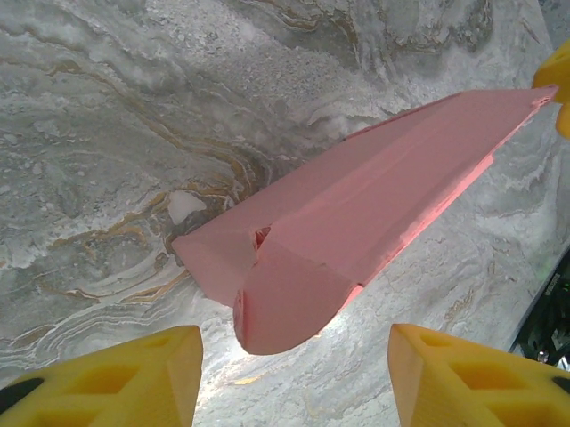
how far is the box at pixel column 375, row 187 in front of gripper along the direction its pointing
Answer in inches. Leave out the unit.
1.7
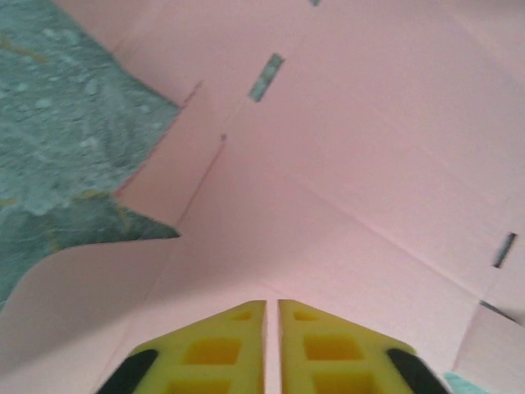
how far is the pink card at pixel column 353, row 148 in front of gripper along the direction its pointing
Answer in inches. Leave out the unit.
2.5
